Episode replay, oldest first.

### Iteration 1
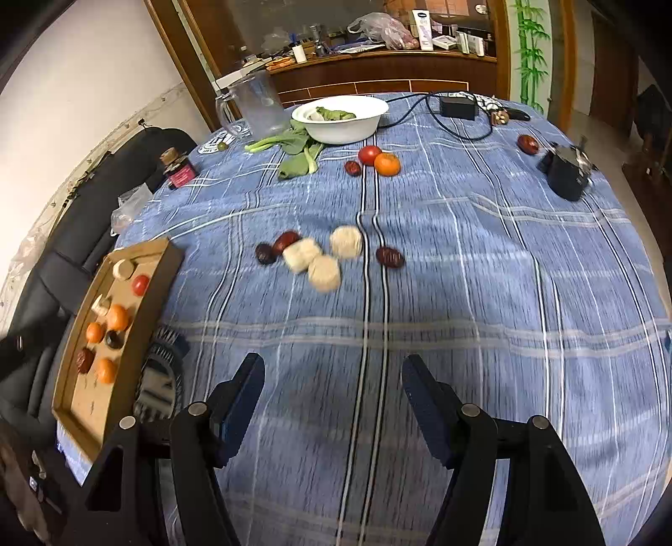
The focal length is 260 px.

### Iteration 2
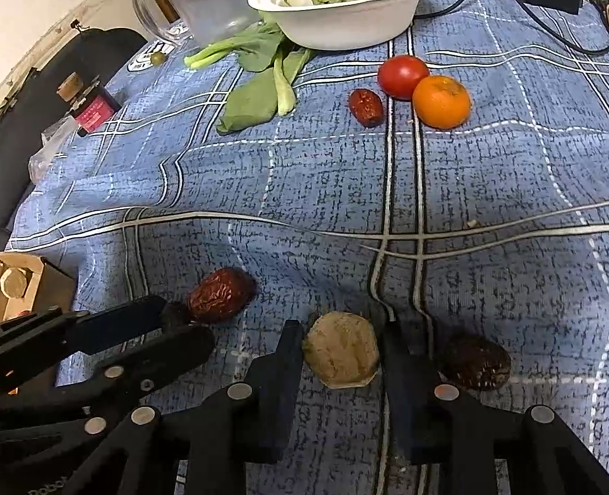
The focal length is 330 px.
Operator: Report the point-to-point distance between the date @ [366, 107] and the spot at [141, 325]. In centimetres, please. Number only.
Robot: 17.0
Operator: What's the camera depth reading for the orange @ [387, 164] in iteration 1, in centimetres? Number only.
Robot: 27.9
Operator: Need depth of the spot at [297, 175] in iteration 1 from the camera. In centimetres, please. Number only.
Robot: 32.5
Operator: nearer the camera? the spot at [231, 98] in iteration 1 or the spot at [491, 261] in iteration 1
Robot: spot at [491, 261] in iteration 1
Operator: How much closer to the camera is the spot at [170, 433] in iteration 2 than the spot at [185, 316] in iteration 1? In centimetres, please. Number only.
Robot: 18.4
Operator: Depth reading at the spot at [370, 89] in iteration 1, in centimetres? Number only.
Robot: 69.7
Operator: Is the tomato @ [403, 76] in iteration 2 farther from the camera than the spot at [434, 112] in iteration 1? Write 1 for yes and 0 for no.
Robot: 0
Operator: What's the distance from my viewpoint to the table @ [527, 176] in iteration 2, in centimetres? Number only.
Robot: 12.8
